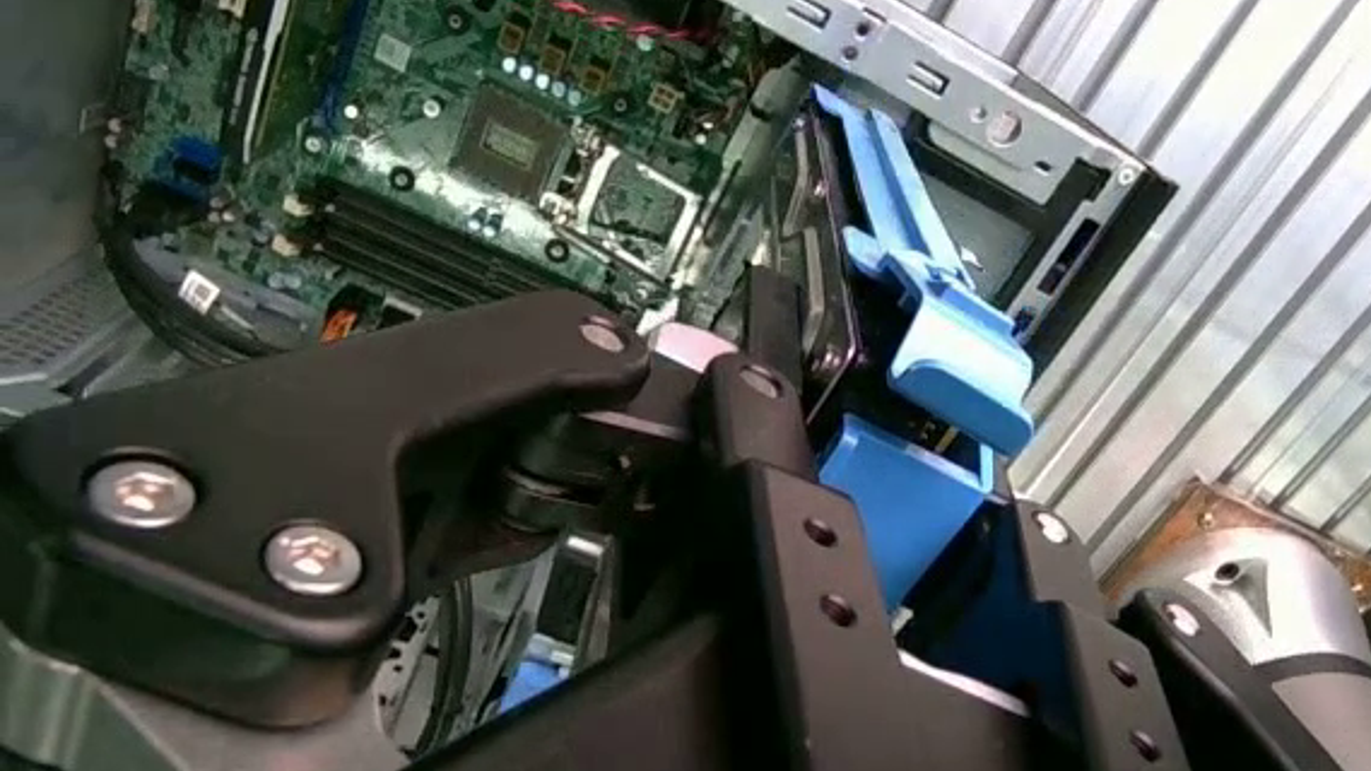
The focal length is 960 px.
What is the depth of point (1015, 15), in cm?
41.3
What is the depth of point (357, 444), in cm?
7.8
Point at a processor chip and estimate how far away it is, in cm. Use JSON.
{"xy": [512, 145], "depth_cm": 41.8}
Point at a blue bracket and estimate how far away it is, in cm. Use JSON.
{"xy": [960, 362], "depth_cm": 13.2}
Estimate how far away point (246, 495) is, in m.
0.069
